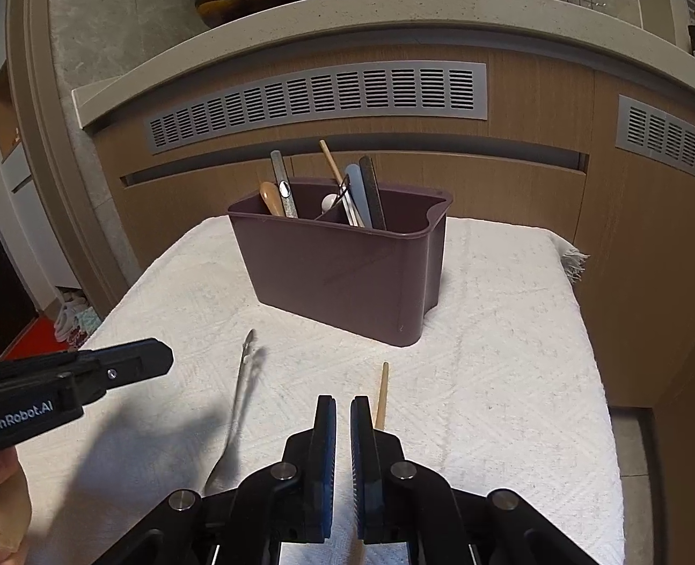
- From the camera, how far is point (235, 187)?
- About 54.6 cm
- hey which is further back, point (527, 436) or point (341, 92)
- Point (341, 92)
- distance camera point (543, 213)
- About 41.3 cm
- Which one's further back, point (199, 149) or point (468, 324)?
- Point (199, 149)
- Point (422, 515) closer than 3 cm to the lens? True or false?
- False
